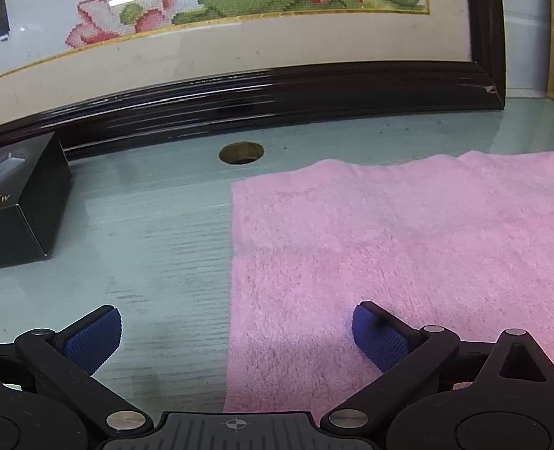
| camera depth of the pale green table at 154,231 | 228 mm. |
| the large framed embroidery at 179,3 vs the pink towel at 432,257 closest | The pink towel. |
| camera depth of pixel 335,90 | 307 mm. |
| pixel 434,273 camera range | 170 mm. |
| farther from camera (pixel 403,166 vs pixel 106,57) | Pixel 106,57. |
